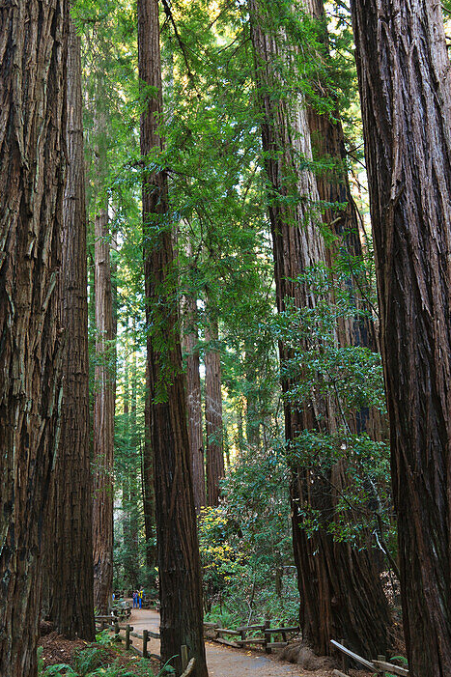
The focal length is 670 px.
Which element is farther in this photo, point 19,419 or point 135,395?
point 135,395

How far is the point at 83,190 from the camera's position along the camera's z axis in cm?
1321

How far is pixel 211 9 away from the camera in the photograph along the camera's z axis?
1633 centimetres

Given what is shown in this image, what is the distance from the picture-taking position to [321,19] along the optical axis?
13.7m

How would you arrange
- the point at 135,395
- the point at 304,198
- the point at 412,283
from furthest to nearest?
the point at 135,395 > the point at 304,198 > the point at 412,283

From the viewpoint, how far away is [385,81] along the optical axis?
597cm

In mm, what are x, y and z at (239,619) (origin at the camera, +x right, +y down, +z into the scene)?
(455, 8866, 20992)

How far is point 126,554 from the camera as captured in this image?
117ft

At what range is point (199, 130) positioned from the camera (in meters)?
9.10

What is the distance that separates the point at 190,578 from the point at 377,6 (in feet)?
26.2

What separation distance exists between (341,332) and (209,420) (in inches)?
669

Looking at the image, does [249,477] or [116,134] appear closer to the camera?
[249,477]

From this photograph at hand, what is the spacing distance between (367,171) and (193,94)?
823 centimetres

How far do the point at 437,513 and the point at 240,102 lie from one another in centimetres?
906

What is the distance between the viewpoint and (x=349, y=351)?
30.1ft

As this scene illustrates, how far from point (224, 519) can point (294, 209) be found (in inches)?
557

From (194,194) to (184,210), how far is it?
0.26 m

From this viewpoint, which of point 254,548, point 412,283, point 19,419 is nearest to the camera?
point 19,419

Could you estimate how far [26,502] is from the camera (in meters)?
4.59

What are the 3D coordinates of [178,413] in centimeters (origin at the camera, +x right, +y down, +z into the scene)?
(-75, 120, 1067)

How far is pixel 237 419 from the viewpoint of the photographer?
135 ft

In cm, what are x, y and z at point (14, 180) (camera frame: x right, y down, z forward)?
(-152, -114, 487)

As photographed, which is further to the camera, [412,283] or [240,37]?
[240,37]
